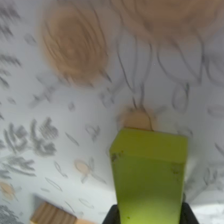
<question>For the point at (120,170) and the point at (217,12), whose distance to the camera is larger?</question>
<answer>point at (120,170)</answer>
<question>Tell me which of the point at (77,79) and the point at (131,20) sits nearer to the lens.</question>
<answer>point at (131,20)</answer>
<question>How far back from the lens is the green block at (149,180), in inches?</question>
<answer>2.8</answer>
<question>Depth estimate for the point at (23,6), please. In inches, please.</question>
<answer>3.1</answer>
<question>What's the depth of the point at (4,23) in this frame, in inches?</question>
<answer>3.4</answer>
